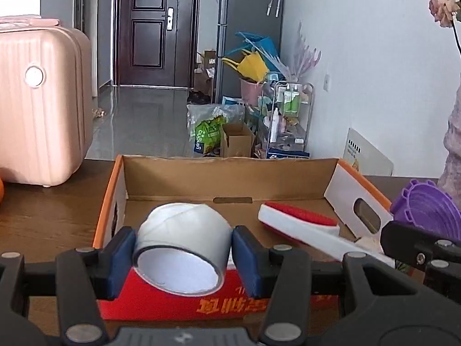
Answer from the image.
A gripper closing on the grey tape roll needs an opening of about 3.9 centimetres.
Out of the pink suitcase and the grey tape roll, the one further from the camera is the pink suitcase.
